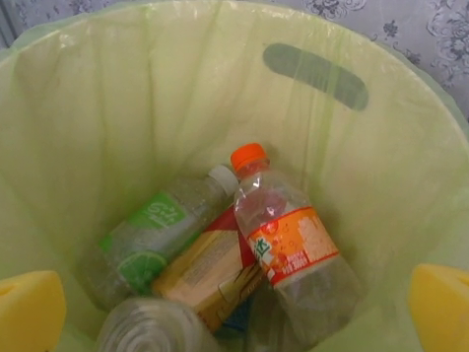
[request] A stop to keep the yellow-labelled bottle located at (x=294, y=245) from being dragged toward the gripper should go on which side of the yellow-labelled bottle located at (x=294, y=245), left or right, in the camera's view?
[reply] left
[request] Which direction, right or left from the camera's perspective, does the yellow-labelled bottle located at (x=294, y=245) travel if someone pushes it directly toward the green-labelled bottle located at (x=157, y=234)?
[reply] left
